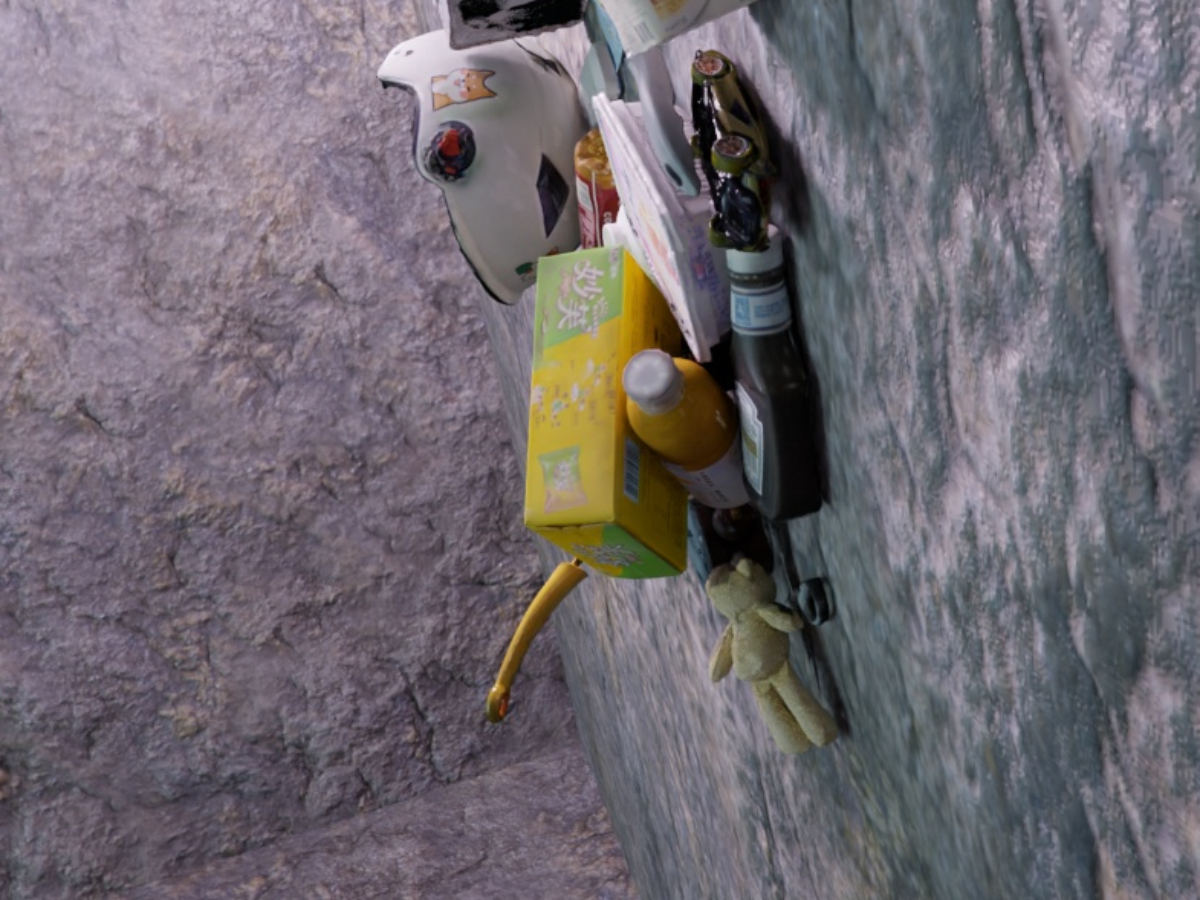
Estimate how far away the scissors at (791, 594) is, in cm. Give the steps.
Edges: (771, 520), (822, 694)
True size across the view ≈ 13.8 cm
Size in the image = sqrt((822 - 771)^2 + (694 - 520)^2) = 181 px
Focal length ≈ 1400 px
Distance = focal length * true size / size in the image = 1400 * 13.8 / 181 = 106.7 cm
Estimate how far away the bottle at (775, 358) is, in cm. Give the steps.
Edges: (771, 230), (809, 514)
True size across the view ≈ 18.6 cm
Size in the image = sqrt((809 - 771)^2 + (514 - 230)^2) = 287 px
Distance = focal length * true size / size in the image = 1400 * 18.6 / 287 = 90.7 cm
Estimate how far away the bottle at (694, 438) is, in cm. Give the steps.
Edges: (625, 365), (749, 501)
True size across the view ≈ 12.9 cm
Size in the image = sqrt((749 - 625)^2 + (501 - 365)^2) = 184 px
Distance = focal length * true size / size in the image = 1400 * 12.9 / 184 = 98.2 cm
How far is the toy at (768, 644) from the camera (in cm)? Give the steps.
Edges: (727, 563), (791, 754)
True size across the view ≈ 15.1 cm
Size in the image = sqrt((791 - 727)^2 + (754 - 563)^2) = 201 px
Distance = focal length * true size / size in the image = 1400 * 15.1 / 201 = 105.2 cm
